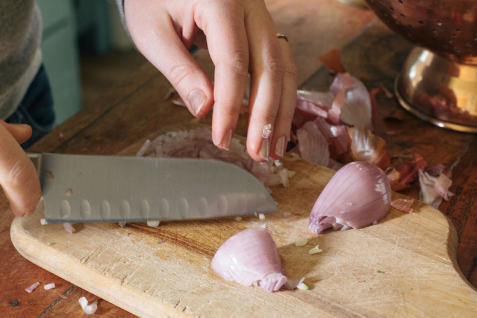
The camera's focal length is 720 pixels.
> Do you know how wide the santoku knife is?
Around 4.5 cm across.
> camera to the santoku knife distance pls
About 51.3 cm.
